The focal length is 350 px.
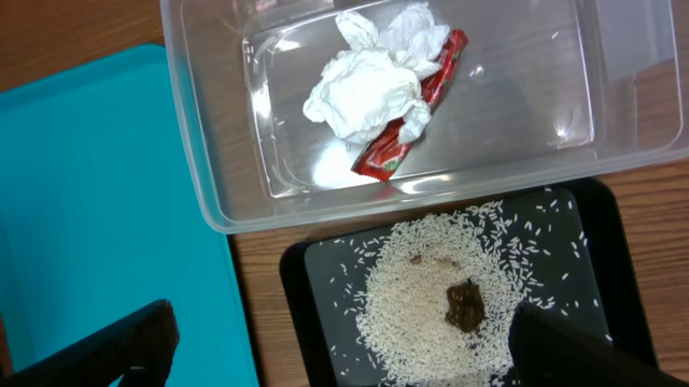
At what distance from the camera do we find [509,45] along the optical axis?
0.295 meters

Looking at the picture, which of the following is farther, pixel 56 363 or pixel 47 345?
pixel 47 345

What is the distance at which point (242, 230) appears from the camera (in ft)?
0.802

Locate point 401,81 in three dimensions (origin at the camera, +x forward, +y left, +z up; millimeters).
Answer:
(254, -43, 81)

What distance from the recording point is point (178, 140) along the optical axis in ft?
1.197

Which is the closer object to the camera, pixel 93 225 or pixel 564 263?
pixel 564 263

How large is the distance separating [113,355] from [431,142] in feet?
0.936

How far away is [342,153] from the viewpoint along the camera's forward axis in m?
0.328

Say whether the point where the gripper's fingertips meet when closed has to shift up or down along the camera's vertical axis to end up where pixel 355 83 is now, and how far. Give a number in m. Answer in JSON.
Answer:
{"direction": "up", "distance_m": 0.119}

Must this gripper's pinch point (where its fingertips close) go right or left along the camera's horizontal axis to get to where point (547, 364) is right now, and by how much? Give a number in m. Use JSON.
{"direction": "right", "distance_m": 0.047}

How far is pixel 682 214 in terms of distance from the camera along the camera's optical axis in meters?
0.282

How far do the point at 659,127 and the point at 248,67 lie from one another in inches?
12.63

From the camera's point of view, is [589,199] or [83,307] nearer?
[589,199]

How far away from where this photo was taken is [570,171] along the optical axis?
209 millimetres

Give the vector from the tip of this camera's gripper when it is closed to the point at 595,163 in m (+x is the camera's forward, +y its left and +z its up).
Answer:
(0.113, -0.153, 0.052)

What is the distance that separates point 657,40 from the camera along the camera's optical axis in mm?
211

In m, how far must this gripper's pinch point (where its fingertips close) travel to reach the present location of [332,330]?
0.270

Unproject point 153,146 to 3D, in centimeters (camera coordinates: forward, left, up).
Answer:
(37.1, 20.1, 4.9)

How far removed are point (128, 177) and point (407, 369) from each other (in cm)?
35.1

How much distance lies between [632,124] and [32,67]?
58.9 cm

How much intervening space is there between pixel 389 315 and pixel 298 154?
0.577 feet

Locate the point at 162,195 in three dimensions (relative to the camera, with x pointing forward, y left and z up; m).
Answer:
(0.372, 0.192, -0.003)

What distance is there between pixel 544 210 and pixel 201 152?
0.283 metres

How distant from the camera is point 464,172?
12.10 inches

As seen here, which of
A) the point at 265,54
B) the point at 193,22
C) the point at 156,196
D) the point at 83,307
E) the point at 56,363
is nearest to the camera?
the point at 56,363

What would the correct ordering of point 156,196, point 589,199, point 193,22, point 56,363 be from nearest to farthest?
1. point 56,363
2. point 193,22
3. point 589,199
4. point 156,196

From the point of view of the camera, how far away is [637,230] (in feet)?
0.946
